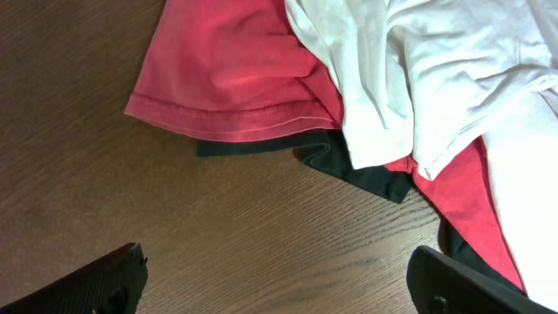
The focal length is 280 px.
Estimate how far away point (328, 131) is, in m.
0.196
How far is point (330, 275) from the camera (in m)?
0.212
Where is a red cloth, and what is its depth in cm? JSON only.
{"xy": [235, 86], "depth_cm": 19.6}
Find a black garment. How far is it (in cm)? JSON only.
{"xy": [320, 145], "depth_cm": 19.3}
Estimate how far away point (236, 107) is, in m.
0.200
